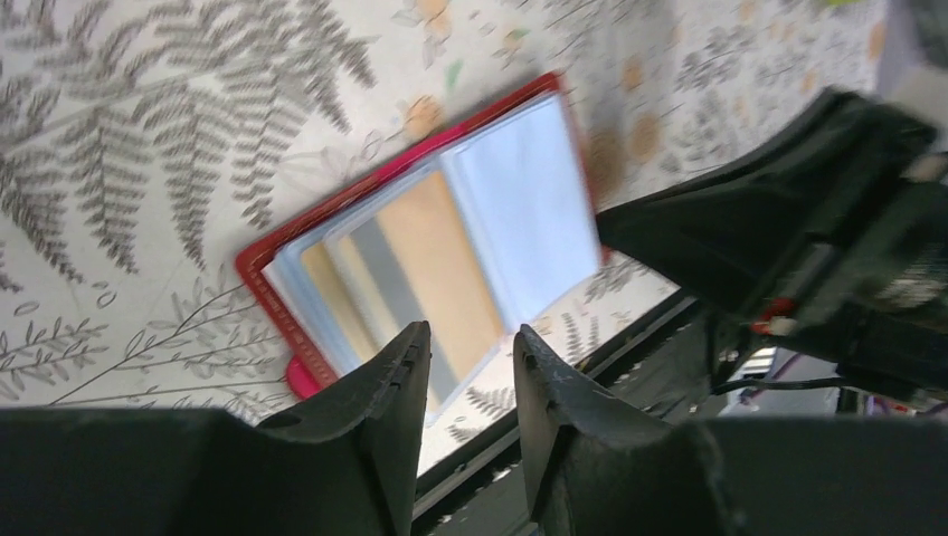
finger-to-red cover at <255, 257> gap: 0.076 m.
